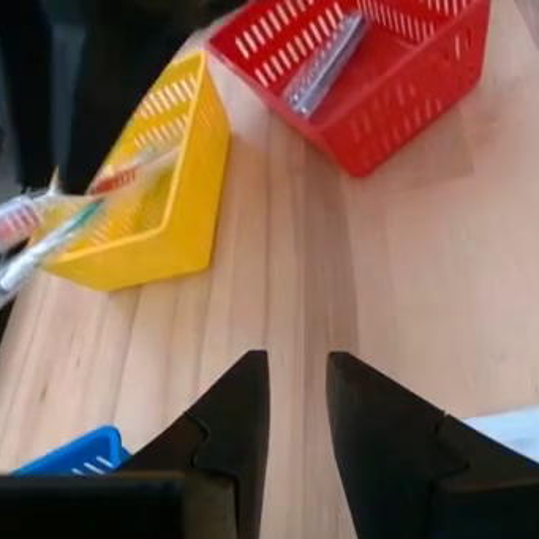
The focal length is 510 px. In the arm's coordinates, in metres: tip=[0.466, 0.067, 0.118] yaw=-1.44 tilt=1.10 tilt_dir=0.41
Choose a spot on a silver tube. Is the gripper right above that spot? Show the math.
Silver tube: at (323, 59)
Where the gripper would land: (432, 514)
Offset right in the picture ≈ -0.002 m
Offset up in the picture ≈ 0.275 m
Picture right, in the arm's axes = (cos(yaw), sin(yaw)) = (cos(-1.44), sin(-1.44)) = (0.130, -0.991)
Picture up, in the arm's axes = (-sin(yaw), cos(yaw)) = (0.991, 0.130)
Move = offset right * picture right + offset up * picture up = -0.002 * (0.130, -0.991) + 0.275 * (0.991, 0.130) = (0.272, 0.038) m
Goal = tip + move = (0.466, 0.067) + (0.272, 0.038) = (0.738, 0.105) m
Distance to move = sqrt(0.272^2 + 0.038^2) = 0.275 m
Lined up (within 0.02 m)? 0.275 >= 0.02, so no
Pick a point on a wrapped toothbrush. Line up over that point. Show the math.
Wrapped toothbrush: at (29, 260)
Where the gripper would land: (432, 514)
Offset right in the picture ≈ -0.177 m
Offset up in the picture ≈ 0.140 m
Picture right, in the arm's axes = (cos(yaw), sin(yaw)) = (cos(-1.44), sin(-1.44)) = (0.130, -0.991)
Picture up, in the arm's axes = (-sin(yaw), cos(yaw)) = (0.991, 0.130)
Move = offset right * picture right + offset up * picture up = -0.177 * (0.130, -0.991) + 0.140 * (0.991, 0.130) = (0.116, 0.194) m
Goal = tip + move = (0.466, 0.067) + (0.116, 0.194) = (0.582, 0.261) m
Distance to move = sqrt(0.116^2 + 0.194^2) = 0.226 m
Lined up before the move (within 0.02 m)? 0.226 >= 0.02, so no
